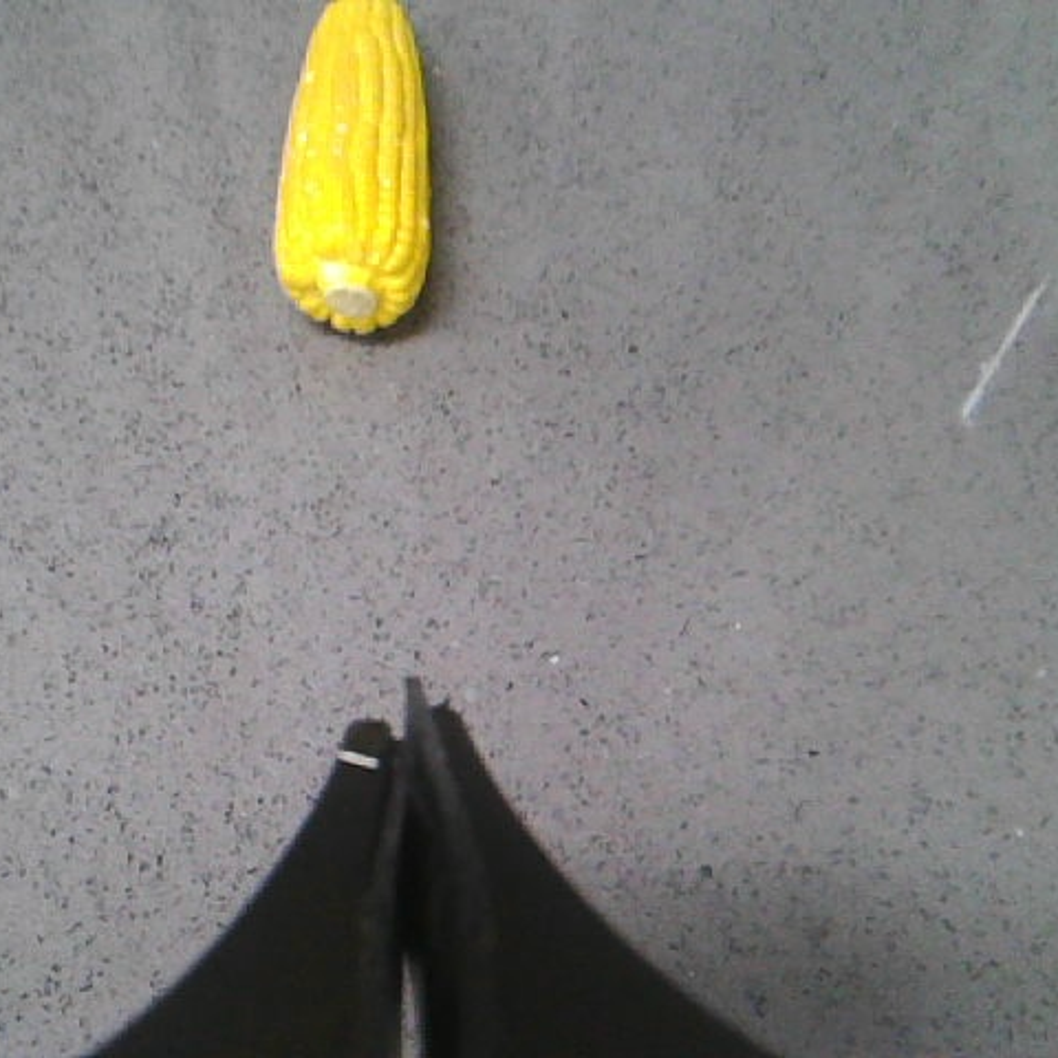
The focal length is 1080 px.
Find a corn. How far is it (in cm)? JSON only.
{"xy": [355, 175], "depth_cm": 35.1}
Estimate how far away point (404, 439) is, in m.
0.349
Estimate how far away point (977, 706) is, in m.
0.298
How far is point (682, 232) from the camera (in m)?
0.400
